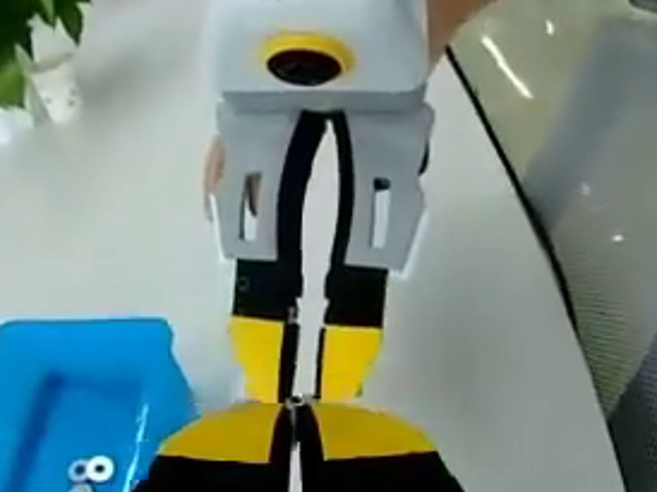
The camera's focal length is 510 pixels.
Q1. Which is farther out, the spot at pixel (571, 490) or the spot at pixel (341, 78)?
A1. The spot at pixel (571, 490).

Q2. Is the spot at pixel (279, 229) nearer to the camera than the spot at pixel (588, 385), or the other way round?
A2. The spot at pixel (279, 229).

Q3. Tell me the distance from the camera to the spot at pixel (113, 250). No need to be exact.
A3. 40 cm.

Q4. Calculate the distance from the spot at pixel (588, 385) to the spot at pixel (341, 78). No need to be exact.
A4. 23 cm.

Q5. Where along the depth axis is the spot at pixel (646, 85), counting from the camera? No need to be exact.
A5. 28 cm.

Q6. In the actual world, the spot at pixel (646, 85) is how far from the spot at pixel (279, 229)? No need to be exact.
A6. 26 cm.

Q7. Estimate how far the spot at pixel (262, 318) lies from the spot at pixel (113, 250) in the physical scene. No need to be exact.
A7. 27 cm.

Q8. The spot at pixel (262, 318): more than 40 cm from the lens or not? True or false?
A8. False.

